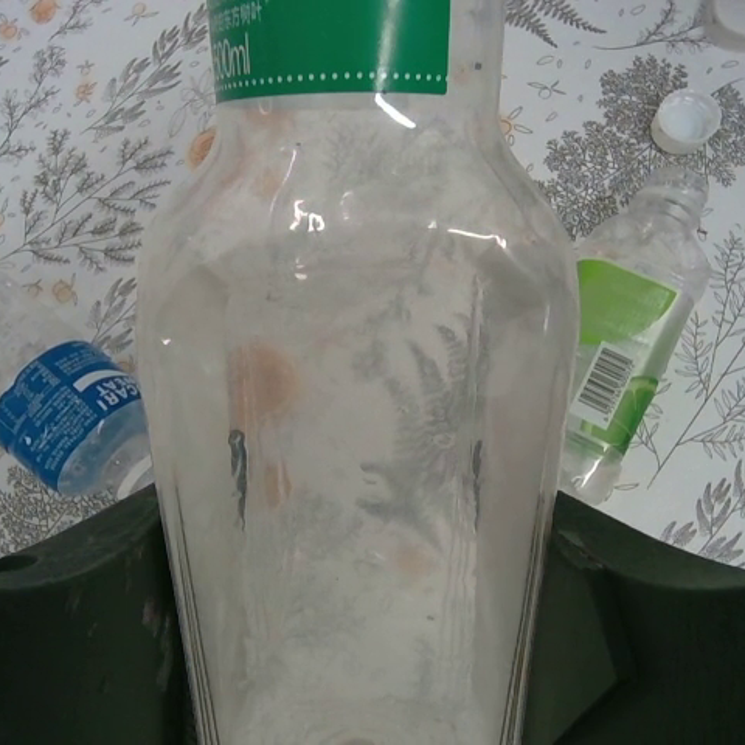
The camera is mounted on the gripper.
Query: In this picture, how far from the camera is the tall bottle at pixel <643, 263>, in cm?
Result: About 26.1 centimetres.
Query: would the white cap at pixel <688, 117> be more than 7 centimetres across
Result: no
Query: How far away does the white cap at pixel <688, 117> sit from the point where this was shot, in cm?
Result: The white cap at pixel <688, 117> sits about 32.1 centimetres away.
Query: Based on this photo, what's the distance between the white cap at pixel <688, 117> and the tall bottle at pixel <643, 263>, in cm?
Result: Estimated: 12.1 centimetres.
